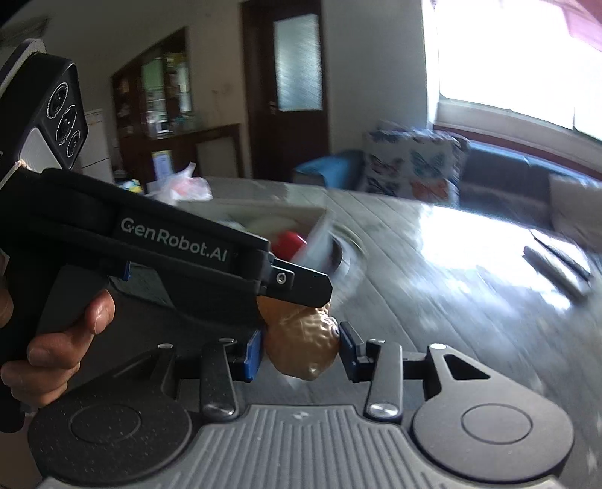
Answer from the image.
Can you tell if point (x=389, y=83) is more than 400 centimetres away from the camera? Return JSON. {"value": false}
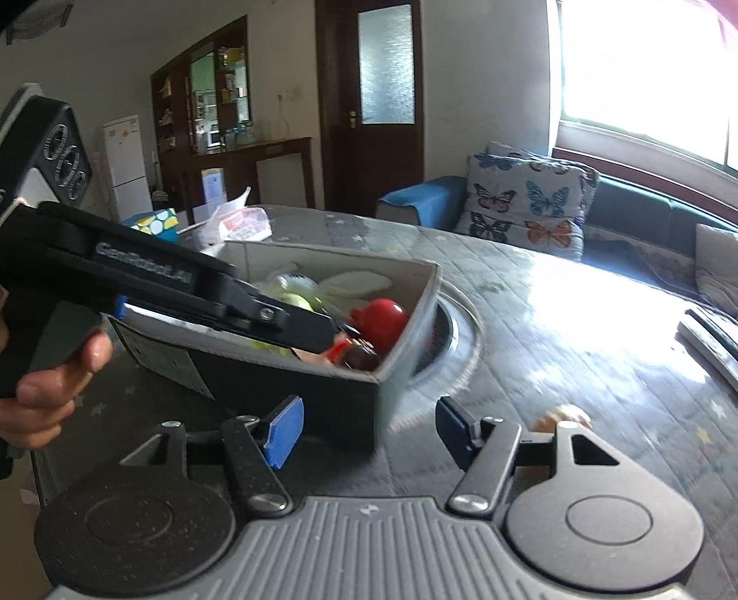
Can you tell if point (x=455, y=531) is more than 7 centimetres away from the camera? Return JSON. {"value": false}
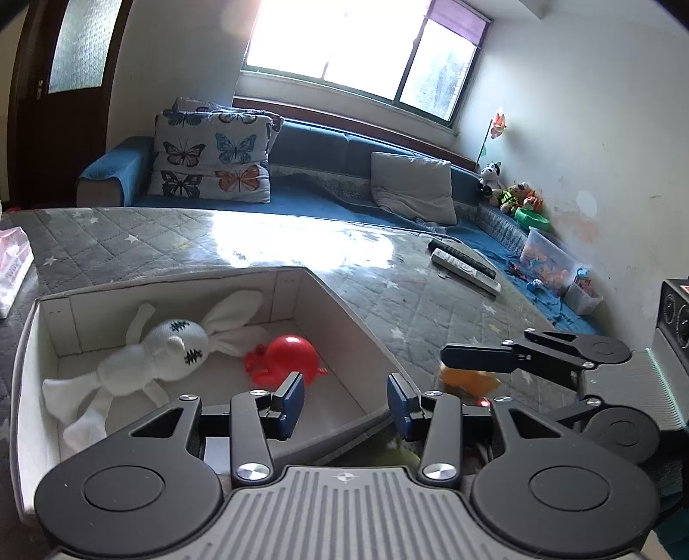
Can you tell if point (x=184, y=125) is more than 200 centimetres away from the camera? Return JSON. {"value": false}
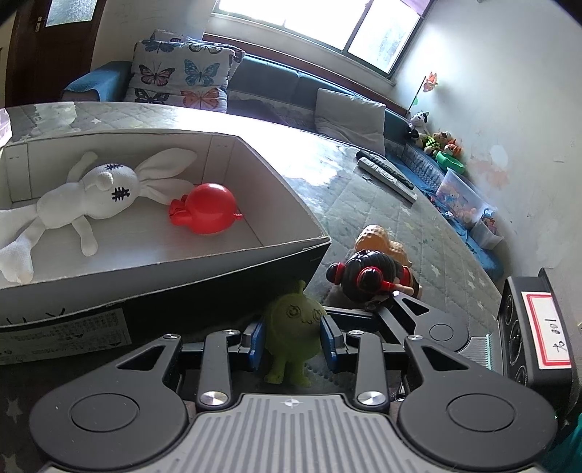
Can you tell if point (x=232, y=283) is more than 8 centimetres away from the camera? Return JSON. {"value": true}
